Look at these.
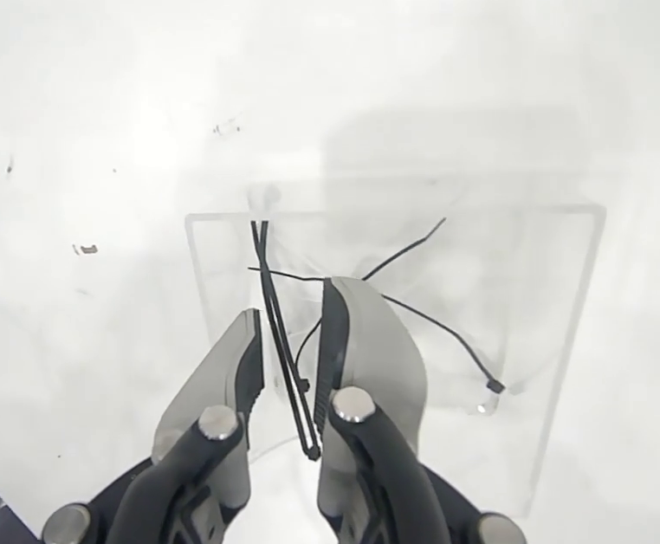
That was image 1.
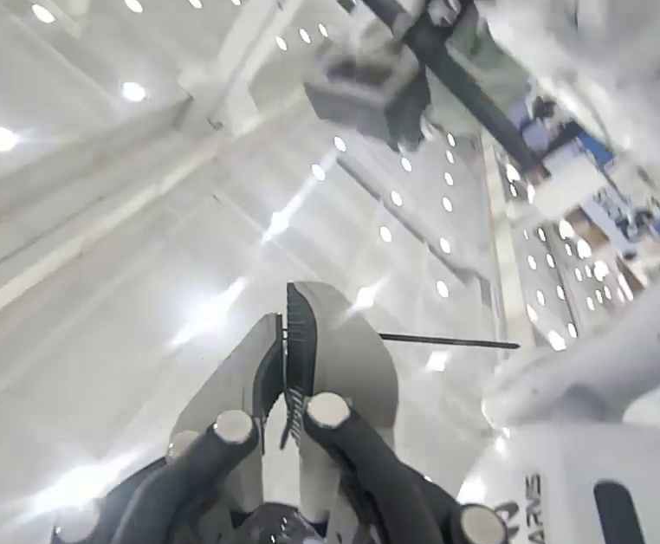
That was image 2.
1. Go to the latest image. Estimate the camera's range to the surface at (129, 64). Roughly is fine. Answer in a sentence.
It's 204 in away.
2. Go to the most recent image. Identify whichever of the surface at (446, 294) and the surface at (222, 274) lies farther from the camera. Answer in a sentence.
That's the surface at (446, 294).
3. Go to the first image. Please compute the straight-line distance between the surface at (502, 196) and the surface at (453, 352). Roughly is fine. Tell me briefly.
Roughly 2 in in a straight line.
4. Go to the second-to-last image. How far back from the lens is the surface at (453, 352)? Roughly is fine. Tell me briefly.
Roughly 6 in from the viewpoint.
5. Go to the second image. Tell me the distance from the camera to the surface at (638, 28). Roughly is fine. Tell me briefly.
Looks like 11 in.
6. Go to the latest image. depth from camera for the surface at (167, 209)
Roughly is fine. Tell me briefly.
Estimated at 210 in.
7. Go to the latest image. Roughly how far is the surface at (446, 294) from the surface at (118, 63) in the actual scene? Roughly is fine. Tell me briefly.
Just about 227 in.
